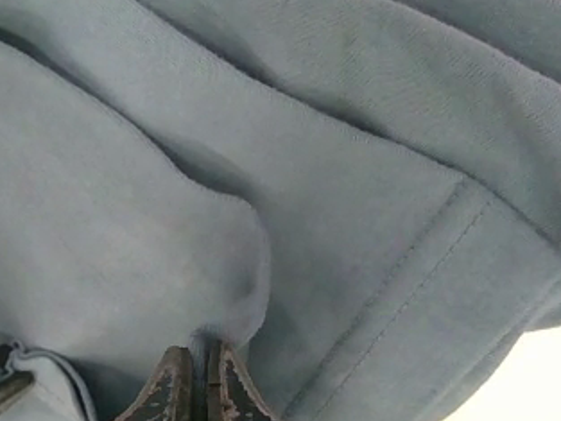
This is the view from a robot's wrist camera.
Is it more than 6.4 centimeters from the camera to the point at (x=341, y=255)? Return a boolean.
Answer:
True
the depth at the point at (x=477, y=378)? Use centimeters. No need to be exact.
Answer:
16 centimeters.
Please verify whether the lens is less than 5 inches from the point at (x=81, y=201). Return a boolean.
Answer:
False
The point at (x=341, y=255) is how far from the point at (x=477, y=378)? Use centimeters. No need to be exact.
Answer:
4 centimeters.
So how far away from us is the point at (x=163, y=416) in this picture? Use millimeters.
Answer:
98 millimeters.
